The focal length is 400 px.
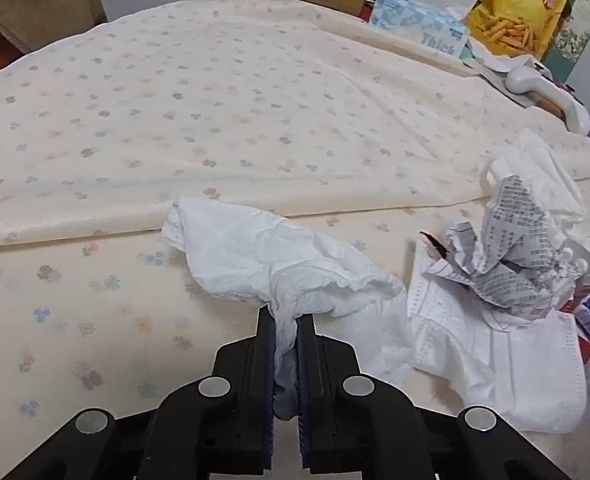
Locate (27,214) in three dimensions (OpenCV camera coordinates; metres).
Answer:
(-0.120, -0.010, 0.148)

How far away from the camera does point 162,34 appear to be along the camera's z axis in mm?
329

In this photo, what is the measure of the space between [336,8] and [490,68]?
0.26m

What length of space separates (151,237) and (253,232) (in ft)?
0.20

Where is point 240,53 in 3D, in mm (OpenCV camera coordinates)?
(-50, -172, 336)

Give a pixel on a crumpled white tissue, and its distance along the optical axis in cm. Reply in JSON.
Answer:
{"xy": [275, 259], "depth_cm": 13.8}

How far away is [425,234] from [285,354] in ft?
0.46

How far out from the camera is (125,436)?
6.9 centimetres

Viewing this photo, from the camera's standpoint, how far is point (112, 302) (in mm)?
152

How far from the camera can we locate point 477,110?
385 mm

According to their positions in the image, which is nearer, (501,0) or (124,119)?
(124,119)

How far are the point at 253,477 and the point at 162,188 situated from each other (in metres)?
0.14

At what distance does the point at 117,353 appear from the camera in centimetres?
13.8

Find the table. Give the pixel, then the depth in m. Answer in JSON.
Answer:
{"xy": [88, 160], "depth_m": 0.198}

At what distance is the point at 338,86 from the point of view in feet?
1.10

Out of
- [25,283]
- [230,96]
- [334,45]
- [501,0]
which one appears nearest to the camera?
[25,283]

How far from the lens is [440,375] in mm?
163

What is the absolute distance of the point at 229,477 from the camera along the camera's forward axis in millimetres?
120

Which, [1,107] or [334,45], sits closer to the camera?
[1,107]
